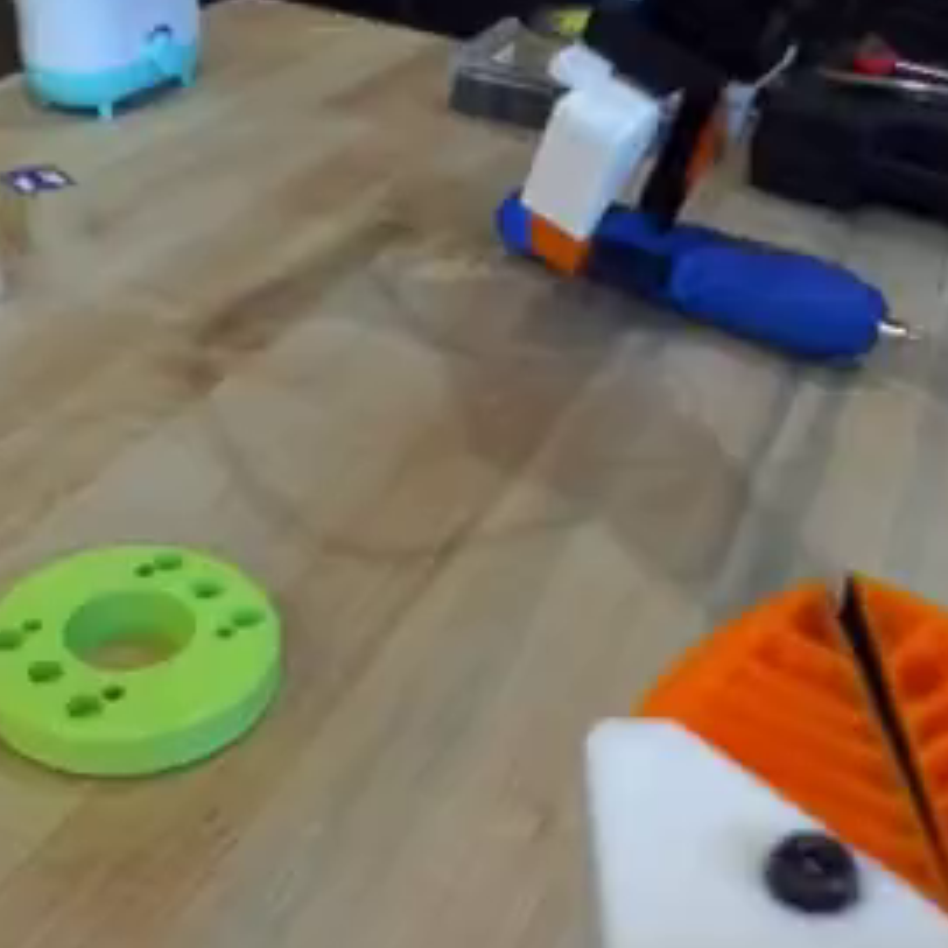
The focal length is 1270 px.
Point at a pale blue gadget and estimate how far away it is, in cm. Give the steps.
Position in the image: (110, 8)
Endpoints: (19, 19), (201, 19)
Span in pixels = 201 - 19 = 182 px
Physical span ≈ 11.5 cm
Distance = focal length * physical span / span in pixels = 1270 * 11.5 / 182 = 80.2 cm
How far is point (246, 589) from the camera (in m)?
0.41
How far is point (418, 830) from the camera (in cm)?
36.2
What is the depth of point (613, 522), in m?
0.49
